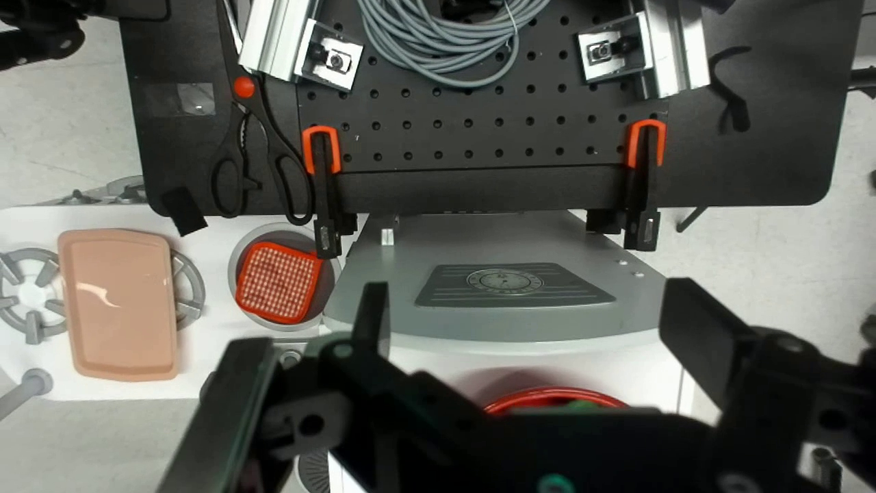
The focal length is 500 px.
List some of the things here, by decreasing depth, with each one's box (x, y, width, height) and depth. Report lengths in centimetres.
1. red square basket: [235, 242, 87, 83], 73.6 cm
2. black perforated board: [120, 0, 743, 215], 42.1 cm
3. black perforated board: [298, 0, 370, 173], 41.1 cm
4. black orange clamp: [623, 119, 44, 132], 40.6 cm
5. black scissors: [210, 0, 103, 225], 40.6 cm
6. black orange clamp: [302, 126, 55, 133], 39.8 cm
7. gray cable coil: [357, 0, 193, 88], 38.4 cm
8. metal bracket: [578, 0, 132, 99], 36.2 cm
9. metal bracket: [238, 0, 125, 90], 35.9 cm

